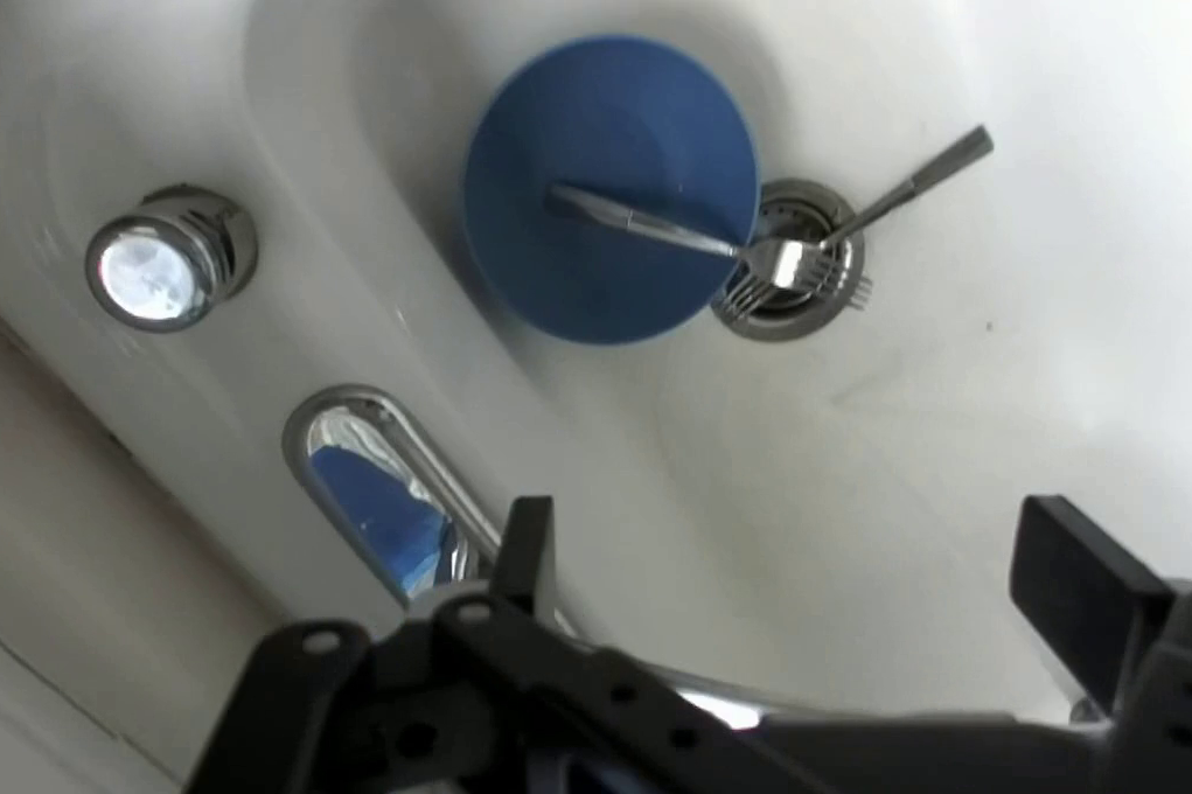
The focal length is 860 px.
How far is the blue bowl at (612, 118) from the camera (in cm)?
48.6
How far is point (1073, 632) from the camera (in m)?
0.14
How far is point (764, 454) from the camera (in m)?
0.64
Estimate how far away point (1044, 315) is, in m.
0.61
